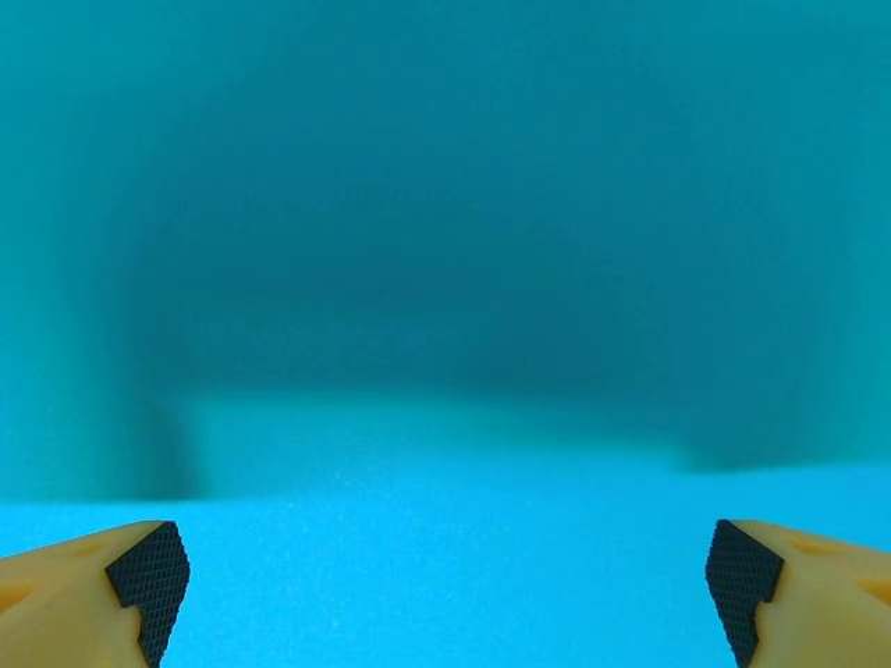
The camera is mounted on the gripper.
What would it take, sideways and vertically, for the arm to point at the sheet at <446, 209>? Measure in cm.
left 0.0 cm; up 5.2 cm
What distance along the pointing axis separates the jaws from the sheet at <446, 209>? Measure in cm.
approximately 2.4 cm
